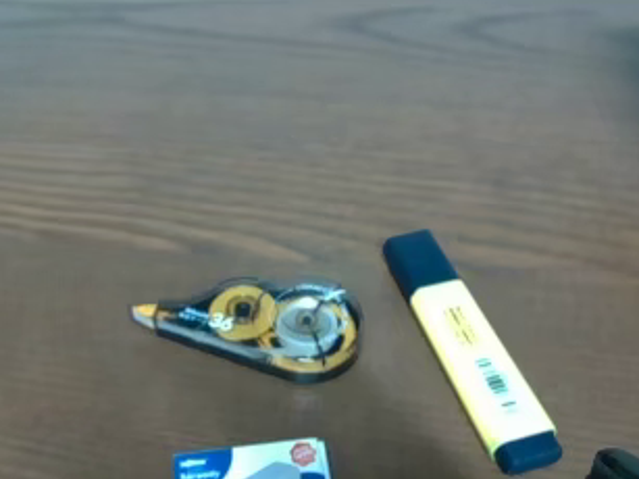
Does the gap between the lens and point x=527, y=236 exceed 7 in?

Yes.

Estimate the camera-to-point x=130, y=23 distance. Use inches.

Measured from the camera, point x=130, y=23 is 19.9 in away.

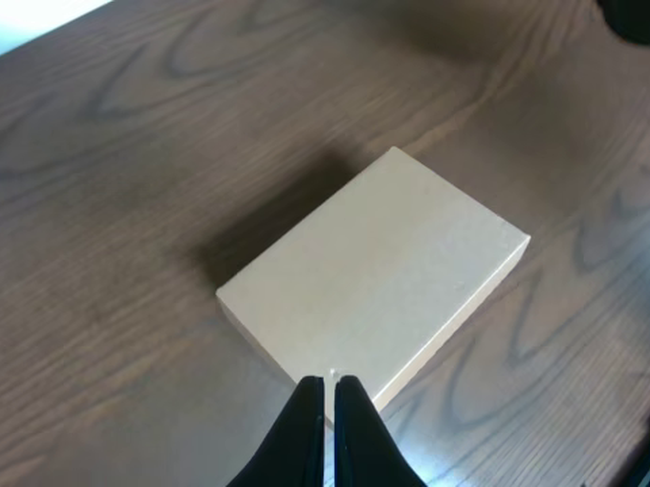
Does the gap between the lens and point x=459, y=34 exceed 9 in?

Yes.

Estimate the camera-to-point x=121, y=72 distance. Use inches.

Measured from the camera, point x=121, y=72 is 18.3 in away.

